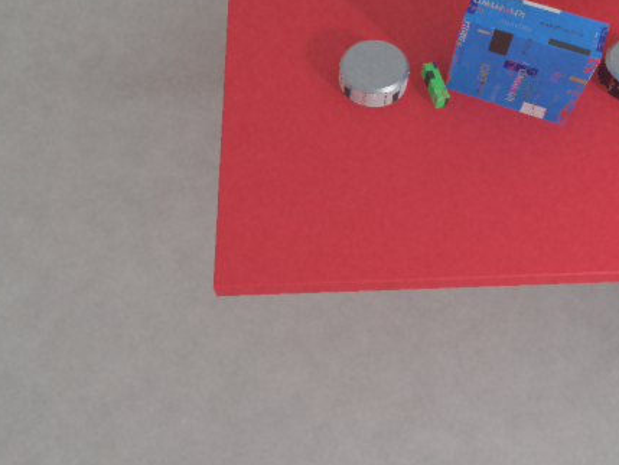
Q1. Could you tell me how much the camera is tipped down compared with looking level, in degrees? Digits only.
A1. 65

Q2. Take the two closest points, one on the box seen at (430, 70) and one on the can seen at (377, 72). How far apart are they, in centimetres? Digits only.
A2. 2

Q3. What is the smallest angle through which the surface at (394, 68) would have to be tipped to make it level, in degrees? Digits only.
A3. 0

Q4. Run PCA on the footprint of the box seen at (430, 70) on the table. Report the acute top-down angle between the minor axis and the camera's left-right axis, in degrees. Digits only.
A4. 11

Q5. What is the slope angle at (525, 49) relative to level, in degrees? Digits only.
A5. 90

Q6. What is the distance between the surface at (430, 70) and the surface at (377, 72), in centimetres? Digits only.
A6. 7

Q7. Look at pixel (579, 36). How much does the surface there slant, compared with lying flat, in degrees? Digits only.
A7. 0

